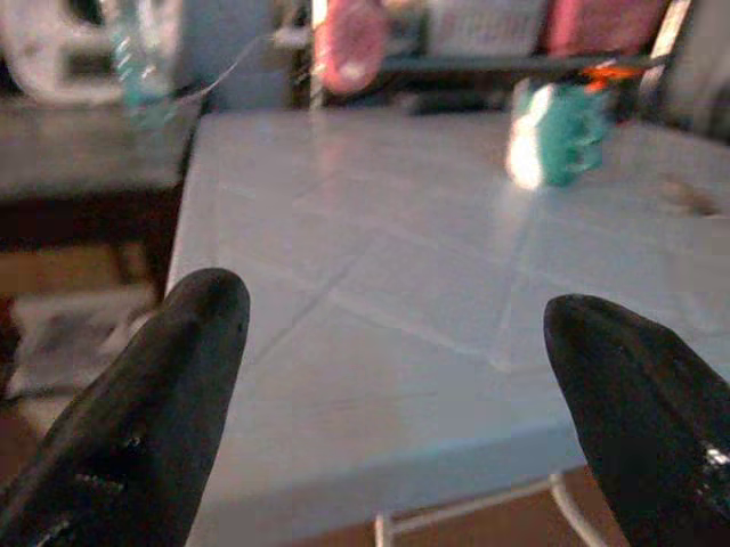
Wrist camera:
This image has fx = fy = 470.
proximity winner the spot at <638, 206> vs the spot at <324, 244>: The spot at <324, 244>.
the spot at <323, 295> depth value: 28.7 cm.
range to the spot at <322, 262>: 32.4 cm.
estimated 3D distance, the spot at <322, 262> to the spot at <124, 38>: 53.8 cm.
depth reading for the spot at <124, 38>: 63.4 cm.
